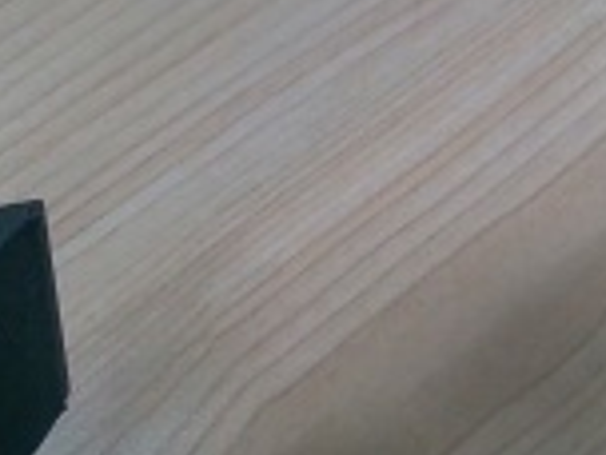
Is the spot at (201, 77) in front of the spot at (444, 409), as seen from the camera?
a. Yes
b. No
b. No
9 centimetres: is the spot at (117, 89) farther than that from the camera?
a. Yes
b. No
a. Yes
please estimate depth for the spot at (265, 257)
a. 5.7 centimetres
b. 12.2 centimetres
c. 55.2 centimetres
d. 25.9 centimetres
b. 12.2 centimetres
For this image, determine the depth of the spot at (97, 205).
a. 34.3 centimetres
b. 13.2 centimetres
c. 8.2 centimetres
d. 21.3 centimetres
b. 13.2 centimetres
